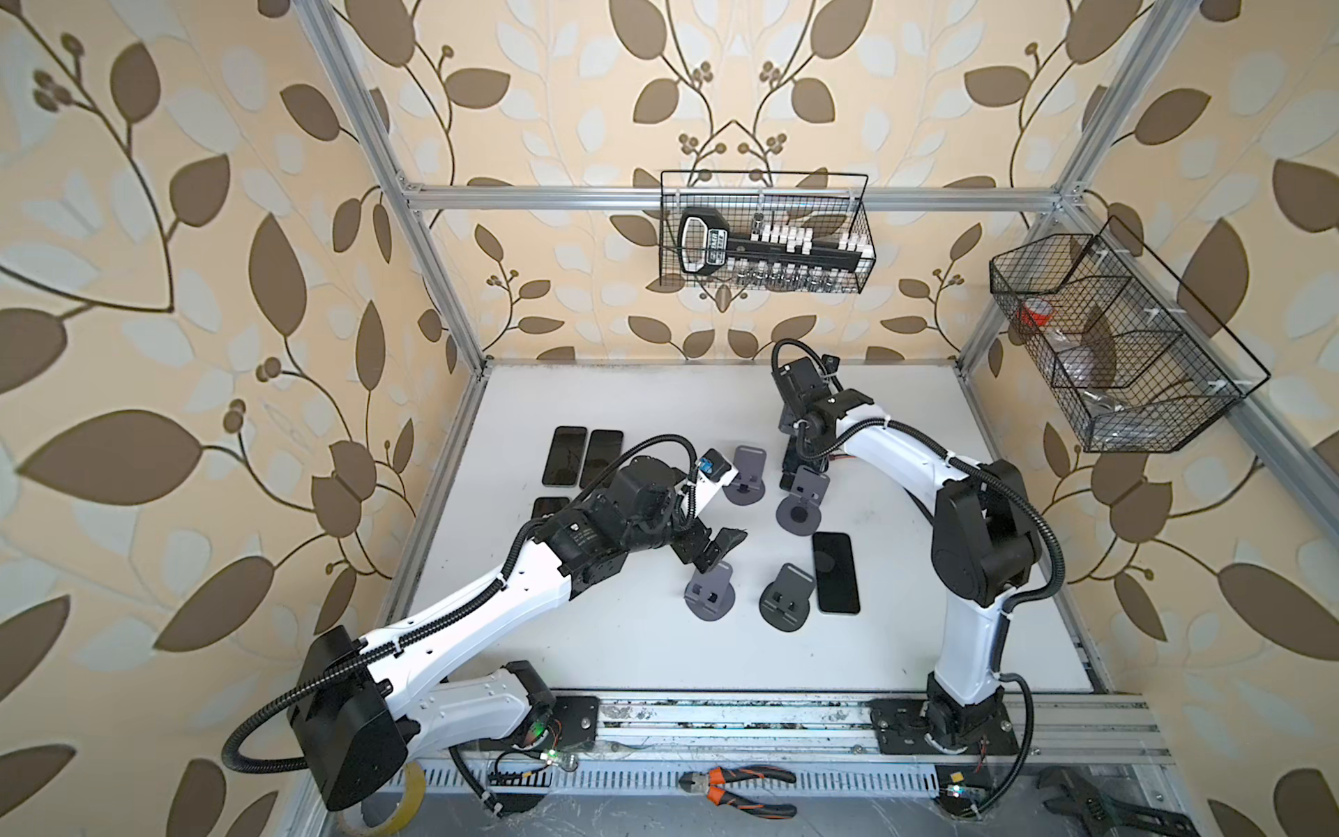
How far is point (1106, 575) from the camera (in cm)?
85.5
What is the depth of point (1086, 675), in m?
0.794
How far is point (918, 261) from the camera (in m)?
1.051
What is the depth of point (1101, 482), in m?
0.878
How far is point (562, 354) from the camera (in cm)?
125.0
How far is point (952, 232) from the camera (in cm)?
100.5
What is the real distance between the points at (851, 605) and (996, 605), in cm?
34.0
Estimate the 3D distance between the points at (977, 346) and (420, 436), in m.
1.235
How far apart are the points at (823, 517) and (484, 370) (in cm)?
86.0
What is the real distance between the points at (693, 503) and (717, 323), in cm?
64.3
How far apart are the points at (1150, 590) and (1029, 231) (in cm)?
66.1
